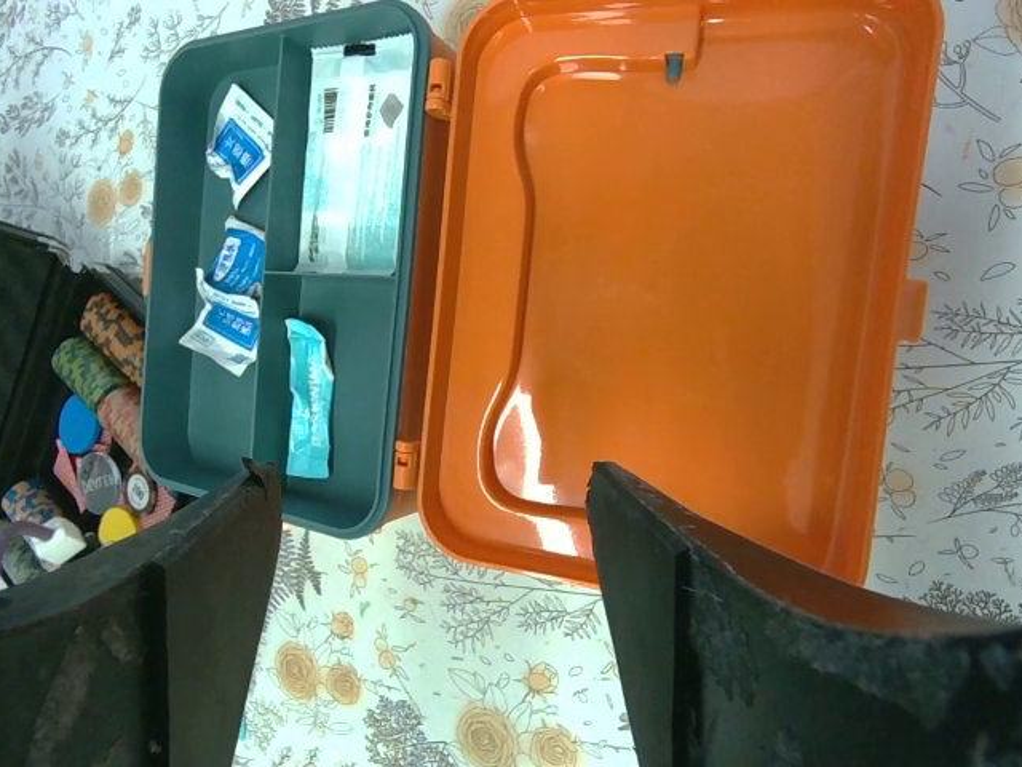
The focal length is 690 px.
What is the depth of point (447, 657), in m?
0.412
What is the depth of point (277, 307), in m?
0.318
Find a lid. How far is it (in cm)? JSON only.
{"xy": [677, 310], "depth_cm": 26.1}
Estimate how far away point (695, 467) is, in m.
0.261
